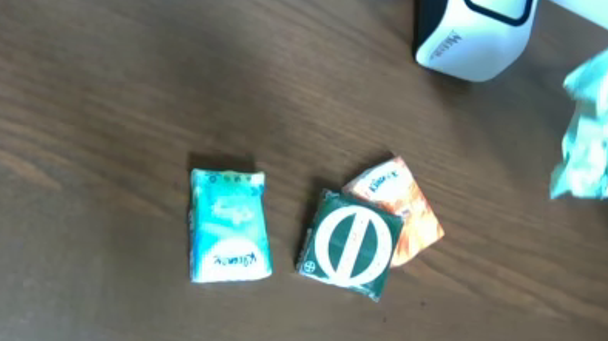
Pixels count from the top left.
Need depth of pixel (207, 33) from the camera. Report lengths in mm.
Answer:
401mm.
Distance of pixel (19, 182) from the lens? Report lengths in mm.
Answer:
314mm.
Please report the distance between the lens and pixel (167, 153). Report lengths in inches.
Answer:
14.2in.
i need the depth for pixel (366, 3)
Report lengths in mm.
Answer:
475mm.
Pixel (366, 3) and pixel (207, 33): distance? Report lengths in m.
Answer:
0.159m.
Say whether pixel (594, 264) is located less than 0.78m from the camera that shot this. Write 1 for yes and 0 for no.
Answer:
1
